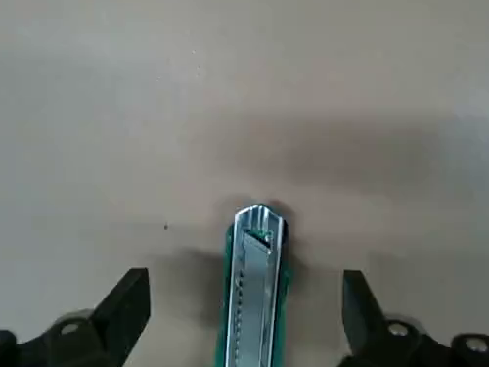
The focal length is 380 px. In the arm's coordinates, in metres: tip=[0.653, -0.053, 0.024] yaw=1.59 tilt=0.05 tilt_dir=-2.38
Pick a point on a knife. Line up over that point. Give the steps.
Knife: pixel (258, 294)
Spot straight below the gripper: (249, 272)
Offset right in the picture: about 0.004 m
Offset up in the picture: about -0.009 m
Picture right, in the arm's axes = (cos(yaw), sin(yaw)) = (cos(1.59), sin(1.59)) = (-0.019, 1.000)
Picture up, in the arm's axes = (-sin(yaw), cos(yaw)) = (-1.000, -0.019)
Move = offset right * picture right + offset up * picture up = 0.004 * (-0.019, 1.000) + (-0.009) * (-1.000, -0.019) = (0.009, 0.004) m
New position = tip + move = (0.653, -0.053) + (0.009, 0.004) = (0.662, -0.049) m
Distance to move = sqrt(0.009^2 + 0.004^2) = 0.010 m
Lined up before moving (within 0.02 m)? 0.010 < 0.02, so yes
